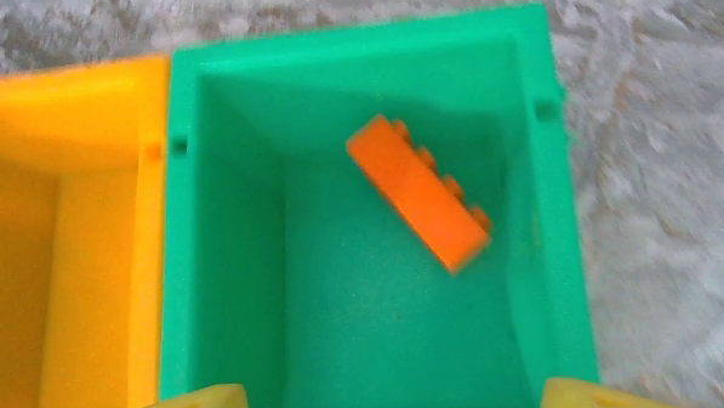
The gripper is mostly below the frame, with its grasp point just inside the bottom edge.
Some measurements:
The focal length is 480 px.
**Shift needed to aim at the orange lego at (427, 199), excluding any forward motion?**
Move 14 millimeters to the right and 4 millimeters up.

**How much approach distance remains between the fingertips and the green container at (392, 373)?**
Around 85 millimeters forward.

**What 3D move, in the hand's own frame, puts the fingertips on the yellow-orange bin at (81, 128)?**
Using the gripper's own axes, the move from the fingertips to the yellow-orange bin at (81, 128) is 121 millimeters to the left, 28 millimeters up and 113 millimeters forward.

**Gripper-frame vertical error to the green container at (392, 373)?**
The TCP, moving up or down in the gripper's frame to center on the green container at (392, 373), needs to go 70 millimeters down.

